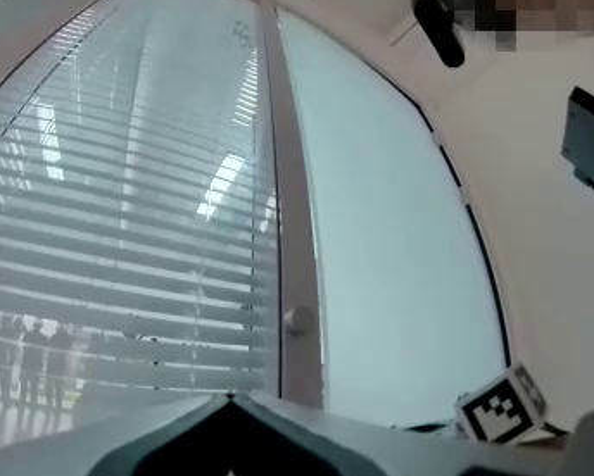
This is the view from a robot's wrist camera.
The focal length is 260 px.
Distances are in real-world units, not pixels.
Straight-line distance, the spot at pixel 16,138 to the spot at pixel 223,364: 33.0 cm.
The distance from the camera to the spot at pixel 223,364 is 22.1 cm.
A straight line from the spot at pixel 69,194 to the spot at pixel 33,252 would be 6.9 cm long.
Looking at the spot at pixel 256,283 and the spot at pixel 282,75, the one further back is the spot at pixel 282,75.
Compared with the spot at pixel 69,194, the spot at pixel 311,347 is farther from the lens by 7.7 cm.
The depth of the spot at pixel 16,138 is 17.0 cm.
